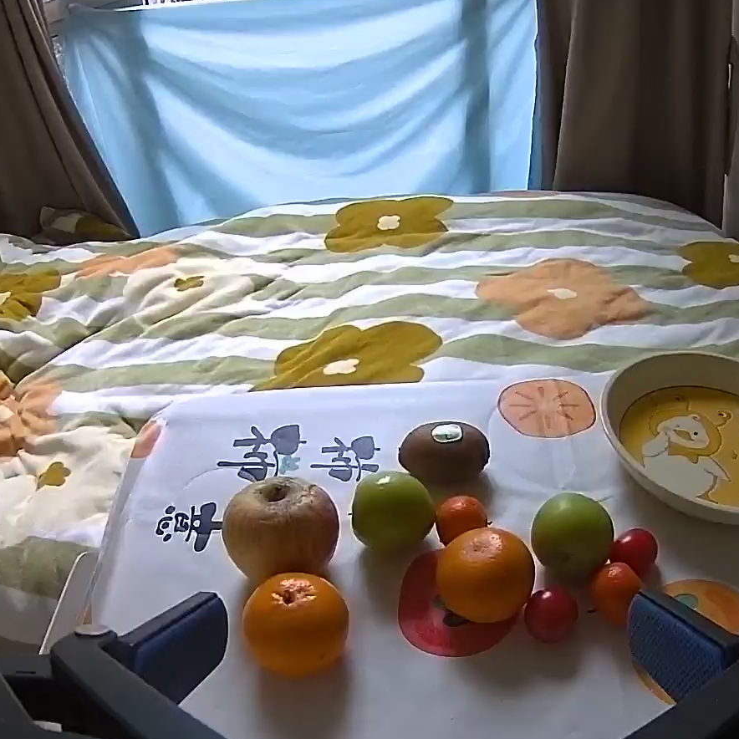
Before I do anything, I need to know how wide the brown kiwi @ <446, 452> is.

About 0.045 m

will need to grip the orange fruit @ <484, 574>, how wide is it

About 0.057 m

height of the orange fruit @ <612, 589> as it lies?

About 0.032 m

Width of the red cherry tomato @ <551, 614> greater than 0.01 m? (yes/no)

Yes

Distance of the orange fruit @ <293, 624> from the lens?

About 0.322 m

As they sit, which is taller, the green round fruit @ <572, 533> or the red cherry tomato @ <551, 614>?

The green round fruit

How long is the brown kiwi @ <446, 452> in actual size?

About 0.065 m

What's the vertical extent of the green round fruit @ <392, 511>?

About 0.046 m

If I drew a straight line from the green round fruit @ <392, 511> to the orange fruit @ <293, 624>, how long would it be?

About 0.099 m

